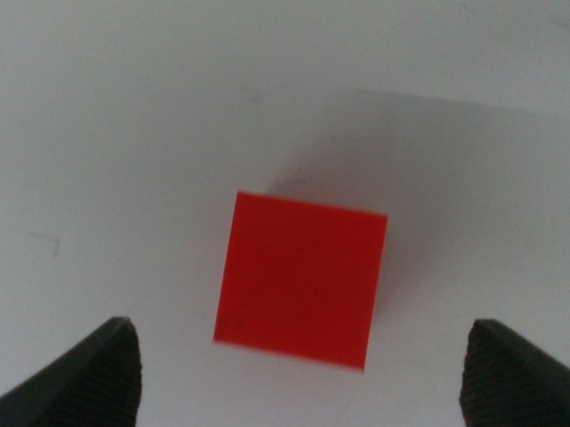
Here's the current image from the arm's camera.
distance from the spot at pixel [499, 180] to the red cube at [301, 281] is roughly 9.7cm
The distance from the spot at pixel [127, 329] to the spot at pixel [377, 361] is 13.1cm.
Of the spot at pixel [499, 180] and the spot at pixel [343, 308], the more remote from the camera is the spot at pixel [499, 180].
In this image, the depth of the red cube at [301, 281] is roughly 16.9cm.
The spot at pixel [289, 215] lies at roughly 17.1cm from the camera.
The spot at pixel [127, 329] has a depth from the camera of 10.8cm.
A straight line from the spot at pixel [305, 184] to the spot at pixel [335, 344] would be 7.5cm long.
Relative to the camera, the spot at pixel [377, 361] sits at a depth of 21.4cm.
